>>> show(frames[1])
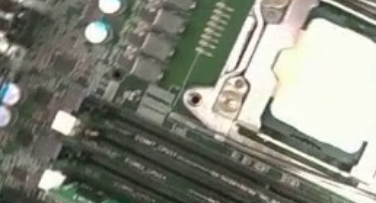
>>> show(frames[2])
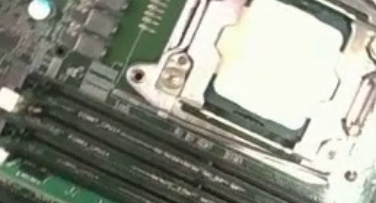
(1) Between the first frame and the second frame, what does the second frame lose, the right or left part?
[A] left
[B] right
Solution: [A]
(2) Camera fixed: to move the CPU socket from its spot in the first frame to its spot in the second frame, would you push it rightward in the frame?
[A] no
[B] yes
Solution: [A]
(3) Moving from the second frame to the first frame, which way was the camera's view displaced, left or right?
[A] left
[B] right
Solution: [A]
